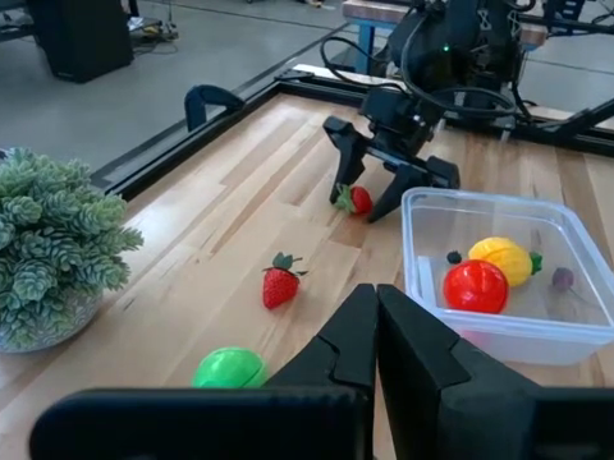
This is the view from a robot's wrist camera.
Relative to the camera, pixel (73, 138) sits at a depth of 253 cm.
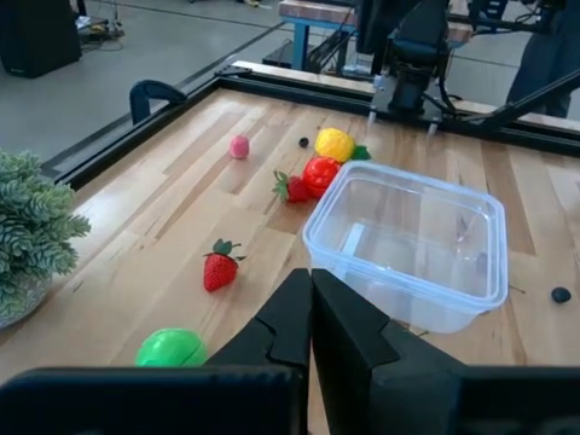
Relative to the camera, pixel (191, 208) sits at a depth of 47 cm.
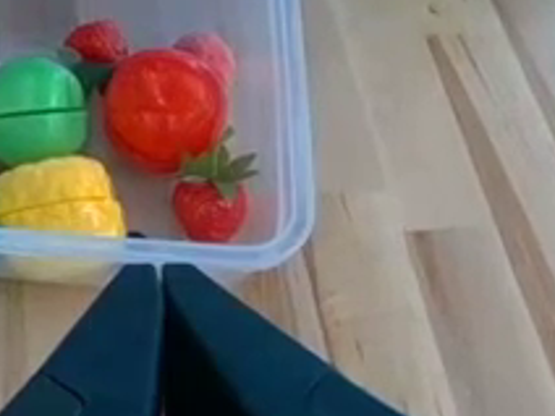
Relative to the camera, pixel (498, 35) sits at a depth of 47 cm.
